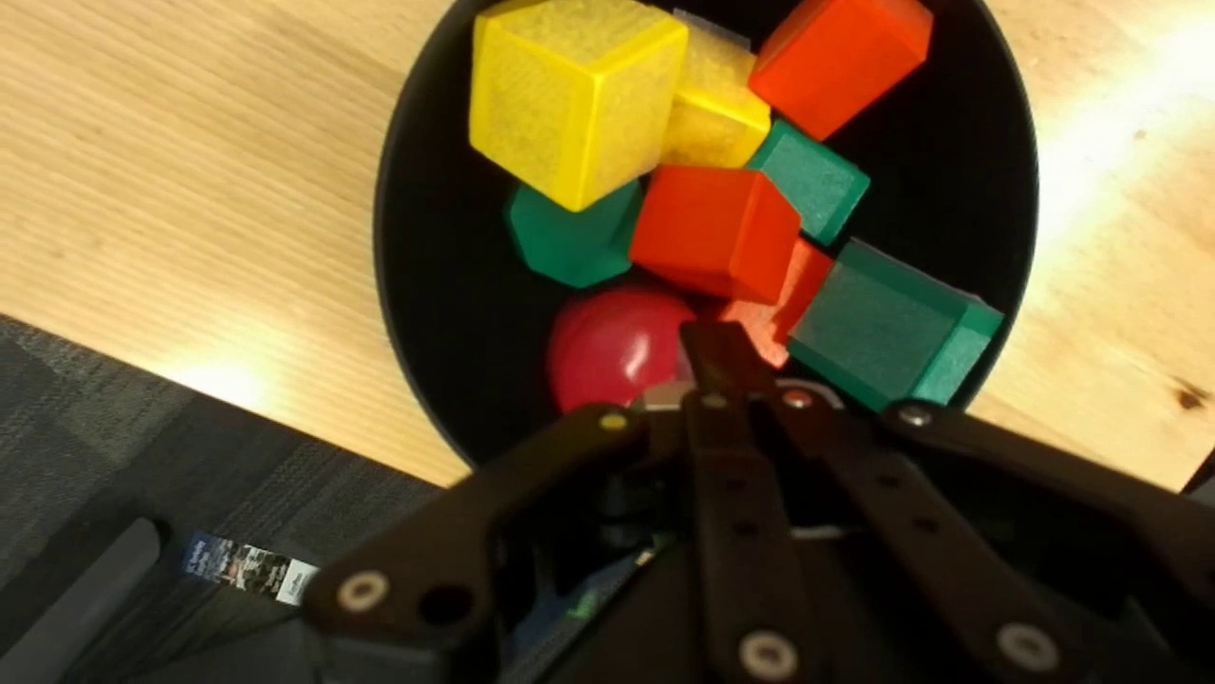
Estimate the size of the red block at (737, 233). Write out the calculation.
Real span ≈ 4.2 cm
Edges: (642, 205), (791, 250)
Span in pixels = √((791 - 642)² + (250 - 205)²) = 156 px
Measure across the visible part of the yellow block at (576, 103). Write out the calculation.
Real span ≈ 4.7 cm
Edges: (471, 98), (669, 109)
Span in pixels = √((669 - 471)² + (109 - 98)²) = 198 px
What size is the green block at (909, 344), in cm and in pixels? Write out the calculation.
Real span ≈ 4.3 cm
Edges: (821, 289), (963, 378)
Span in pixels = √((963 - 821)² + (378 - 289)²) = 168 px
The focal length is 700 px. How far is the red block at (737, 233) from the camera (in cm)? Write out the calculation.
Depth = focal length × real span / span in pixels = 700 × 4.2 / 156 = 18.8 cm
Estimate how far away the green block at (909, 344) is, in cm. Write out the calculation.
Depth = focal length × real span / span in pixels = 700 × 4.3 / 168 = 17.9 cm
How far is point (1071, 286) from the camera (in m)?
0.264
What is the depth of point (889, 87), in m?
0.193
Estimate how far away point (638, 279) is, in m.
0.206
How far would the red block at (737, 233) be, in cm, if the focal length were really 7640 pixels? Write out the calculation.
Depth = focal length × real span / span in pixels = 7640 × 4.2 / 156 = 205.7 cm
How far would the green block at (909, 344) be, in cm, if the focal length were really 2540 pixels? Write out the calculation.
Depth = focal length × real span / span in pixels = 2540 × 4.3 / 168 = 65.0 cm
